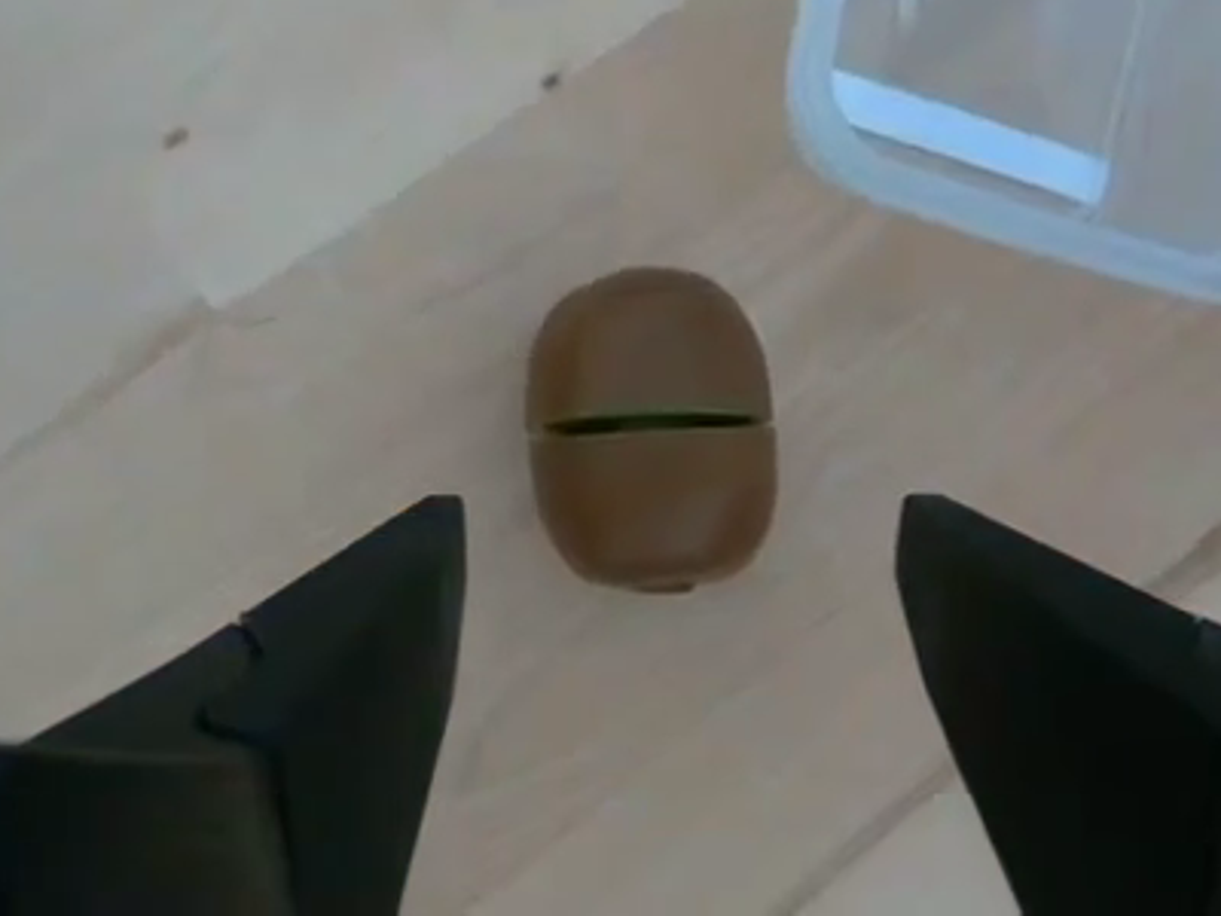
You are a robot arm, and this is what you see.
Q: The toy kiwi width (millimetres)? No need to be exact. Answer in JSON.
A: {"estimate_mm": 48}
